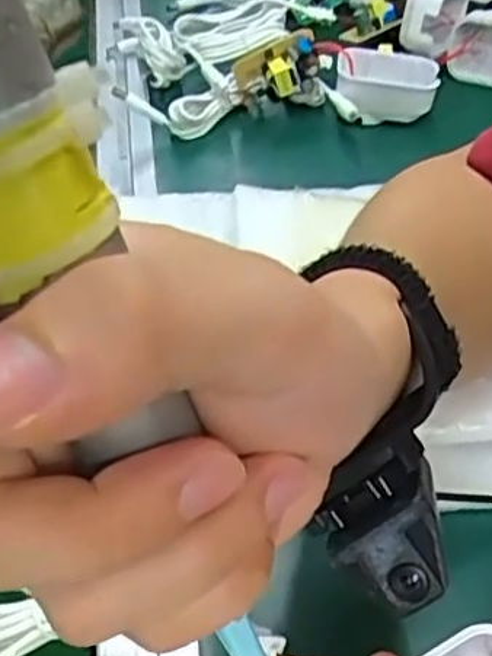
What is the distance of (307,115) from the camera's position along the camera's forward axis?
622 millimetres

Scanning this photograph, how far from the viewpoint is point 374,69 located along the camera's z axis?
1.978ft

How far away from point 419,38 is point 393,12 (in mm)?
56

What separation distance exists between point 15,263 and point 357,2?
26.95 inches

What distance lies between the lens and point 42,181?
0.386 feet

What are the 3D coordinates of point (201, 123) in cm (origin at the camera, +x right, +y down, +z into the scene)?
(-3.1, -14.2, 59.8)

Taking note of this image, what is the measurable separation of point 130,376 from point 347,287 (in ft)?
0.385

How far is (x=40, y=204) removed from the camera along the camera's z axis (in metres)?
0.119

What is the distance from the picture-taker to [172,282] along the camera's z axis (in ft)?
0.385

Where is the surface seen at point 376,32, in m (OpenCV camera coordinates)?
(0.104, -0.231, 0.676)

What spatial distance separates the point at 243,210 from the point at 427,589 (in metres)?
0.286

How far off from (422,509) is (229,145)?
1.400ft

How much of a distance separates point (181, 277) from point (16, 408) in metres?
0.030

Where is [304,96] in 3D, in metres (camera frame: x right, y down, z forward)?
(0.043, -0.165, 0.614)

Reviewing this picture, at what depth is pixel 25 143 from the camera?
0.376ft

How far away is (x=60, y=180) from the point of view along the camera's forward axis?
12.0 centimetres

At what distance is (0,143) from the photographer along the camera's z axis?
0.371 feet
